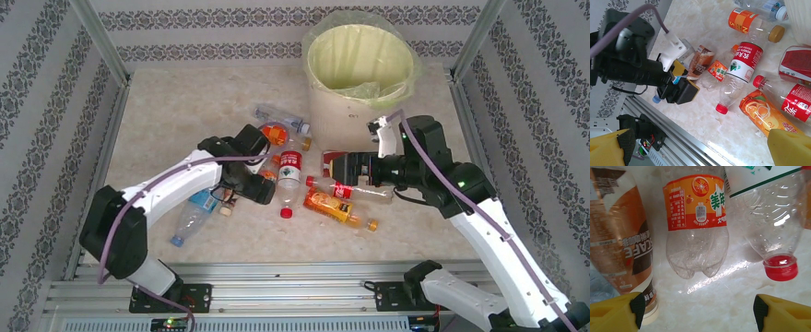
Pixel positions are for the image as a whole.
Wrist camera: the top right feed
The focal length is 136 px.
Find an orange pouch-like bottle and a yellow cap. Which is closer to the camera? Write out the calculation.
Orange pouch-like bottle: at (762, 114), depth ≈ 27.5 cm
Yellow cap: at (776, 34), depth ≈ 32.1 cm
Depths: 27.5 < 32.1
Closer: orange pouch-like bottle
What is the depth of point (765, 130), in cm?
26.9
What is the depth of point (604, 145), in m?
0.067
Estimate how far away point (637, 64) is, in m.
0.234
